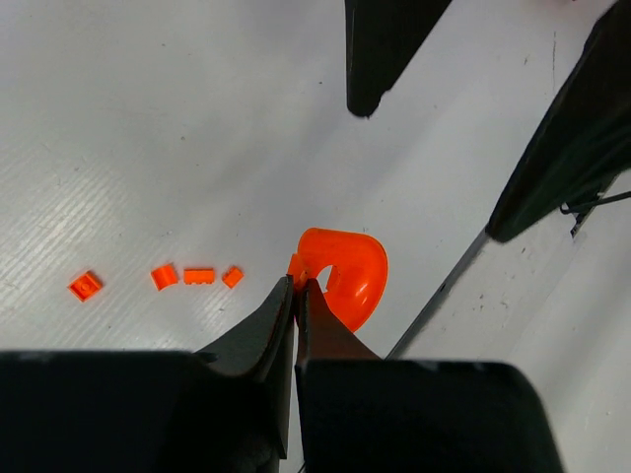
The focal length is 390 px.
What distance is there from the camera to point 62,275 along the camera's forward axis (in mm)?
279

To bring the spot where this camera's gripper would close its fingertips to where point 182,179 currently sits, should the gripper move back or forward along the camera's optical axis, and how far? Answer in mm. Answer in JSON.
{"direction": "forward", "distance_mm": 155}

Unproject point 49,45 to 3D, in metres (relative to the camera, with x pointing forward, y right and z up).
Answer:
(0.264, -0.183, 0.134)

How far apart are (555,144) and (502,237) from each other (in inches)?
1.39

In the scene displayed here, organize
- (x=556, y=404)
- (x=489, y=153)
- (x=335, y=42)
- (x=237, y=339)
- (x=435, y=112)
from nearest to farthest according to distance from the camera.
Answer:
(x=237, y=339), (x=335, y=42), (x=435, y=112), (x=489, y=153), (x=556, y=404)

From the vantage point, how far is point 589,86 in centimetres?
8.3

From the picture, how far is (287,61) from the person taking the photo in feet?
1.071

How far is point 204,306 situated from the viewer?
320 mm

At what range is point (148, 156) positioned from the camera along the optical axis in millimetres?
293

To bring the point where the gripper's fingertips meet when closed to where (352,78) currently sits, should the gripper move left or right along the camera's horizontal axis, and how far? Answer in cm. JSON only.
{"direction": "right", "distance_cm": 2.2}

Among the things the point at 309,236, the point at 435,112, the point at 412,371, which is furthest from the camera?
the point at 435,112

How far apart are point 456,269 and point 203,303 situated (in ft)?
0.871

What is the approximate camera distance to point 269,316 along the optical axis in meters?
0.100

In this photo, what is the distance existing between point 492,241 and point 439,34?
0.224 metres

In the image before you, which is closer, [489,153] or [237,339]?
[237,339]

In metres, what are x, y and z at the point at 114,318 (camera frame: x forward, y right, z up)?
(0.295, -0.154, -0.062)

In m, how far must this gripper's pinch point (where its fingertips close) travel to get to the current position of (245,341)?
0.066

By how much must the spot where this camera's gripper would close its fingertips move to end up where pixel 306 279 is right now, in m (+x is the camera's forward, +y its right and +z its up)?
(-0.012, 0.003, 0.003)

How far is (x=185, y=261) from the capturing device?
311 mm

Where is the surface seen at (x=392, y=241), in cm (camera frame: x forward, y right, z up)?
(38.3, 7.8, -0.3)

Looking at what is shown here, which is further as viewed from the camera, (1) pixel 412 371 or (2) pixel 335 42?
(2) pixel 335 42

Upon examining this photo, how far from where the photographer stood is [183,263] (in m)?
0.310

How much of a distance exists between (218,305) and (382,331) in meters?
0.166

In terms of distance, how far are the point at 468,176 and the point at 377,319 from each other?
7.13 inches

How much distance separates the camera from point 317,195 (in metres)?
0.349

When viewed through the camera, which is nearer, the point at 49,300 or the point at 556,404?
the point at 49,300

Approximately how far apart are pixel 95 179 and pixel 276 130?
0.146 metres
